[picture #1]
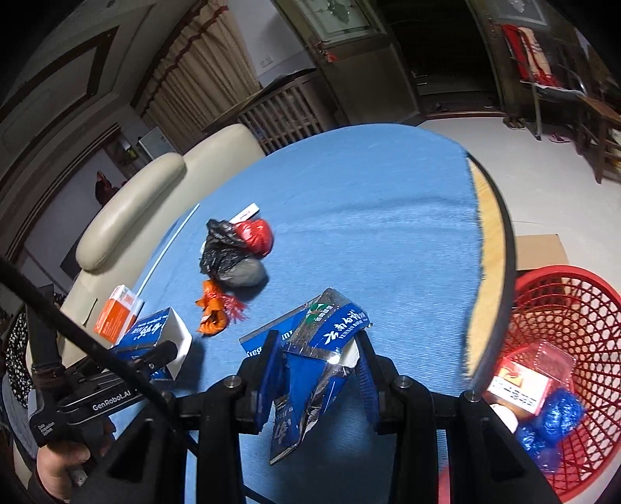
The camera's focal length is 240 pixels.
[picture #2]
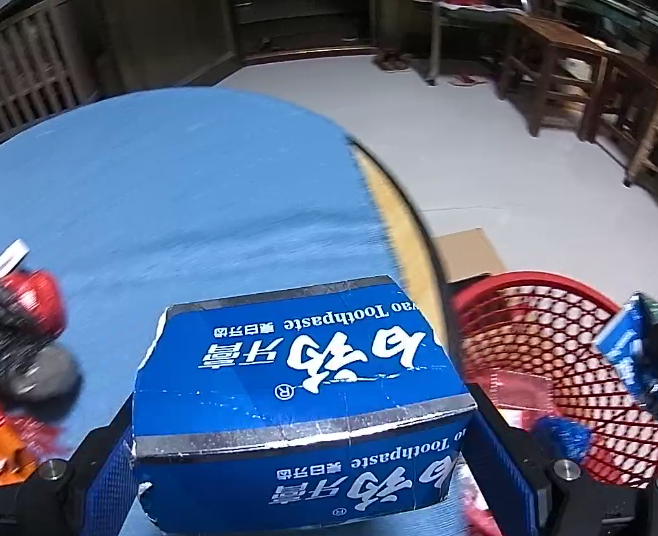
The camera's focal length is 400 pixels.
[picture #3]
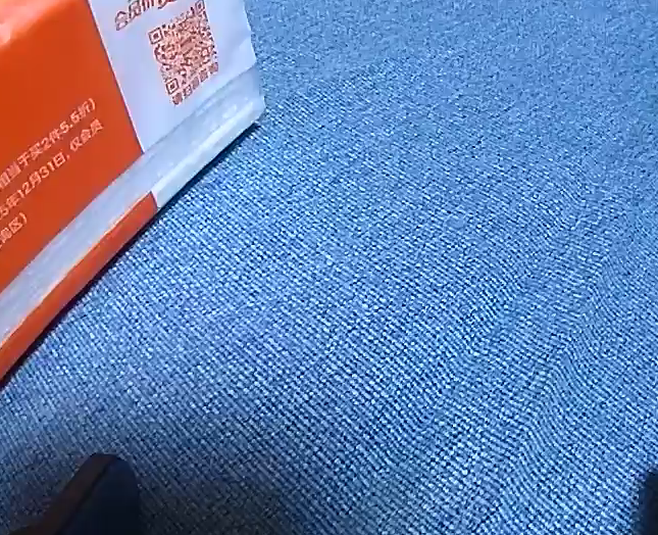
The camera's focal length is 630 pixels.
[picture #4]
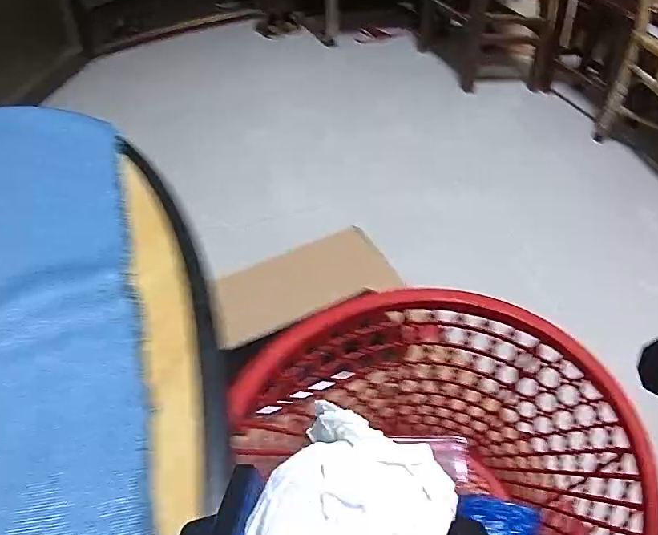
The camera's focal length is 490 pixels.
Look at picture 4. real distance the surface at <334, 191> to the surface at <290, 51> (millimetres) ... 1021
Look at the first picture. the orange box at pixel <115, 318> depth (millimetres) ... 377
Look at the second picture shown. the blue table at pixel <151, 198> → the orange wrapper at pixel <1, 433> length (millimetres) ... 250
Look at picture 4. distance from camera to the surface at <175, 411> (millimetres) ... 193
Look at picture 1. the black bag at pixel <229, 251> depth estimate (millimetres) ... 263
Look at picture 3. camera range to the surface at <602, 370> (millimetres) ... 122
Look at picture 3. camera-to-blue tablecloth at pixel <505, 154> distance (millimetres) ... 164
